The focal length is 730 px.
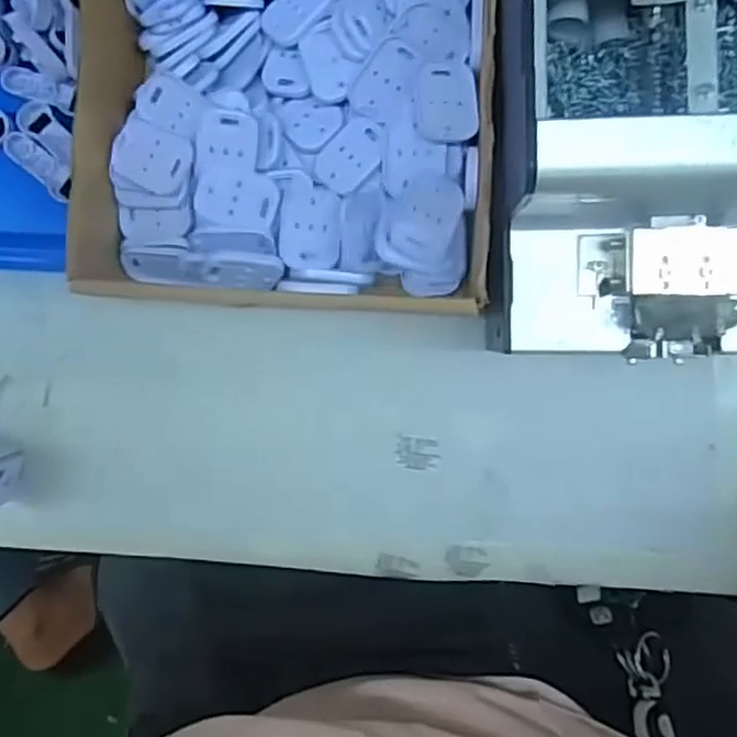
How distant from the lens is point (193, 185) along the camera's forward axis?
0.343 metres

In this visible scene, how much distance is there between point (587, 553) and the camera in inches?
15.23

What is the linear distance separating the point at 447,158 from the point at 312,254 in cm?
8.0

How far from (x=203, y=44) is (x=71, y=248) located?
0.127 m

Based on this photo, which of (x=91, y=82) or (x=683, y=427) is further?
(x=683, y=427)

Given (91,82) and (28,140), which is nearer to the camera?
(91,82)

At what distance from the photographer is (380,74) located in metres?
0.341

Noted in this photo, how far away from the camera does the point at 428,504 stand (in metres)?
0.383

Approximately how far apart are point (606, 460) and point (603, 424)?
1.9cm

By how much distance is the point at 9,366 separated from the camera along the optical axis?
0.394m

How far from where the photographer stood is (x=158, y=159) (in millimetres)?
339

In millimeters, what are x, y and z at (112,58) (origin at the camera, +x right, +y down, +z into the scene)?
(-122, -148, 333)

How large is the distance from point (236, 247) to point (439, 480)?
157 mm

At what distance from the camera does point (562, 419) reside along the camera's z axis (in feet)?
1.256

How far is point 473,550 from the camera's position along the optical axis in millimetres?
381

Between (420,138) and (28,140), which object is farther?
(28,140)

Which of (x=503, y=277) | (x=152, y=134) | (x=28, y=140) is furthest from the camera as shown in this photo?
(x=28, y=140)

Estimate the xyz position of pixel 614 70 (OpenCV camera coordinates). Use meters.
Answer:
(0.109, -0.133, 0.323)

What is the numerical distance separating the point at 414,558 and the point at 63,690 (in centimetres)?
107.0

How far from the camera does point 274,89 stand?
14.17 inches

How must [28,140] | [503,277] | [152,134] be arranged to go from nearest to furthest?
[503,277], [152,134], [28,140]

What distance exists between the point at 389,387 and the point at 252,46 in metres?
0.187

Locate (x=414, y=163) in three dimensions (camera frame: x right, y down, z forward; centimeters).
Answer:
(2.1, -9.8, 34.3)
